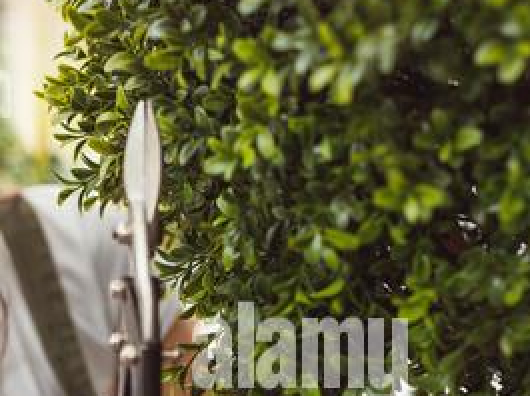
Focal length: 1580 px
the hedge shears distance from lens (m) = 0.663
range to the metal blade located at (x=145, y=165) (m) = 0.672
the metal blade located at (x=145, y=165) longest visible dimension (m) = 0.061
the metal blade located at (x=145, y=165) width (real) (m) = 0.015
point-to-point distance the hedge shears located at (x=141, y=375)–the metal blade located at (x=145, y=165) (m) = 0.090
